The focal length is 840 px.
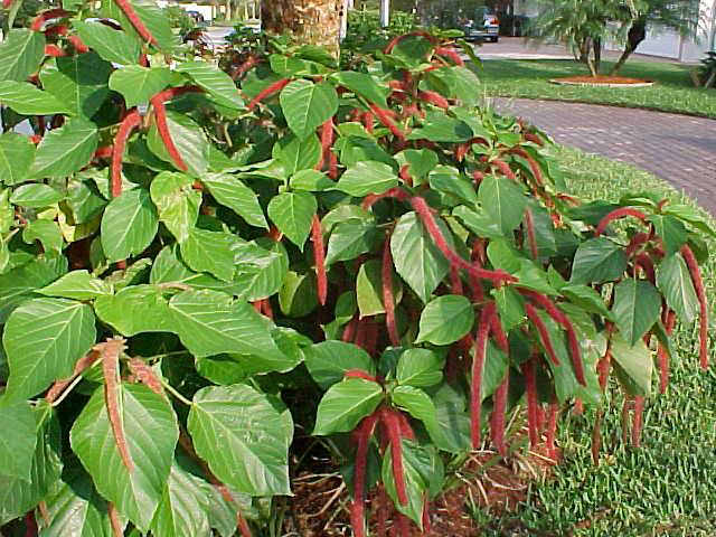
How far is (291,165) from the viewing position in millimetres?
1521

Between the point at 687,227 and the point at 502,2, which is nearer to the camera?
the point at 687,227

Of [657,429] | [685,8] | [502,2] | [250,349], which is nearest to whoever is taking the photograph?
[250,349]

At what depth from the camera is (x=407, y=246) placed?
1324mm

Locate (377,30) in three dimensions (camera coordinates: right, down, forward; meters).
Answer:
(0.19, -2.25, 7.91)

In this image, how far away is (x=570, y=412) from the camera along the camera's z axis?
282 centimetres

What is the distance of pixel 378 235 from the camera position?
1424 mm

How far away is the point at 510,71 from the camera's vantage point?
814 inches

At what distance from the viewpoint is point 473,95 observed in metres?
1.92

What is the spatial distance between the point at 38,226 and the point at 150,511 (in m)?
0.51

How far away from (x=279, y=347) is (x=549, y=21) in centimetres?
1758

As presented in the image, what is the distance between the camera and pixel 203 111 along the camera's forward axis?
1.64m

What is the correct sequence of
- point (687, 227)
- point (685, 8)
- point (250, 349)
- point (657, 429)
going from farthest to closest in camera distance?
point (685, 8) > point (657, 429) > point (687, 227) > point (250, 349)

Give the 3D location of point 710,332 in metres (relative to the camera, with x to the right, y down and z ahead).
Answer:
(1.59, 0.29, 3.75)

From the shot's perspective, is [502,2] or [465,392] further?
[502,2]

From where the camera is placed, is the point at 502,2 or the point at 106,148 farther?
the point at 502,2

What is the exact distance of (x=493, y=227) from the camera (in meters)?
1.40

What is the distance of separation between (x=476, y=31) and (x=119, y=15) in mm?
35407

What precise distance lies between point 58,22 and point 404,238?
2.38 feet

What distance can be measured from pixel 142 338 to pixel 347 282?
479 mm

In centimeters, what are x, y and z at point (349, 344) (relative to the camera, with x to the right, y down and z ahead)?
(-1, 13, 139)

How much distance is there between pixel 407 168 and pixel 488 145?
0.84 ft

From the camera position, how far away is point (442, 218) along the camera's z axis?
4.65 feet
